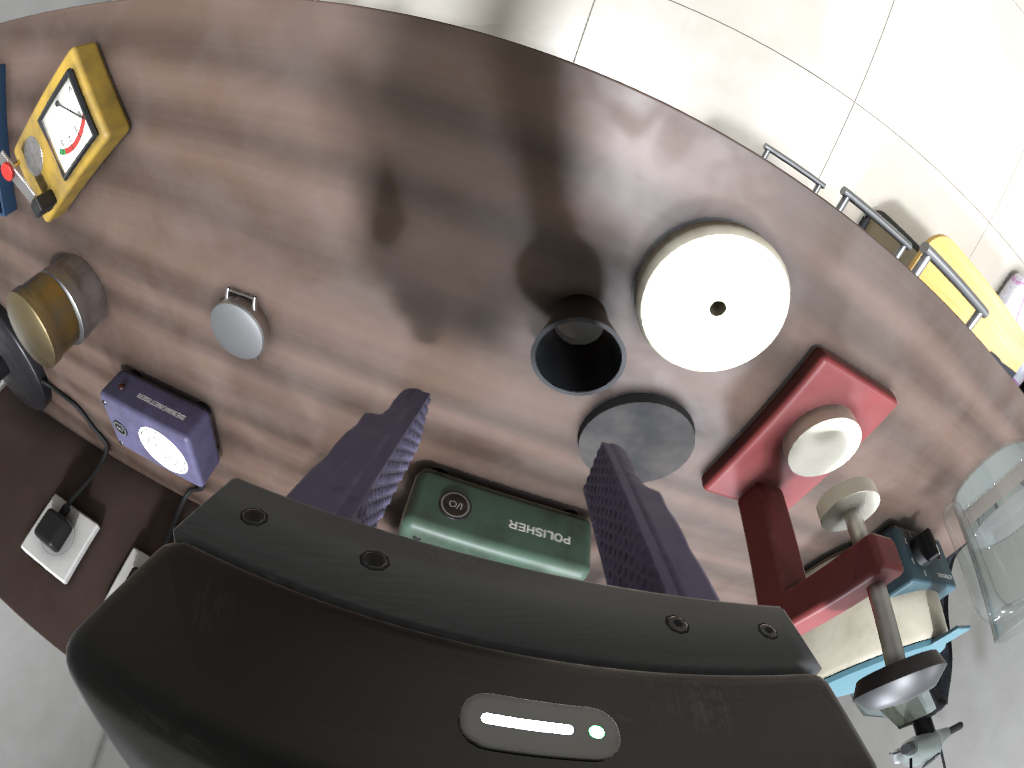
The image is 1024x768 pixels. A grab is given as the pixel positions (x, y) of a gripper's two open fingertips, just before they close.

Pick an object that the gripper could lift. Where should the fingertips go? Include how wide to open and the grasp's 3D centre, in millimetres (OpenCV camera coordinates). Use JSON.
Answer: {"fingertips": [[513, 325], [644, 328]], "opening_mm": 63, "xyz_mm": [32, -27, 216]}

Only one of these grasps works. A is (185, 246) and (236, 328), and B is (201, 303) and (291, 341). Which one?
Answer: B

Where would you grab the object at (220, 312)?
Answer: [[209, 283], [277, 358]]

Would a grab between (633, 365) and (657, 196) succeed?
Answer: No

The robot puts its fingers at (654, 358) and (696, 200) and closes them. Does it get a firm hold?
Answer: Yes

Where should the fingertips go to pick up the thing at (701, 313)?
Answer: [[676, 369], [687, 202]]

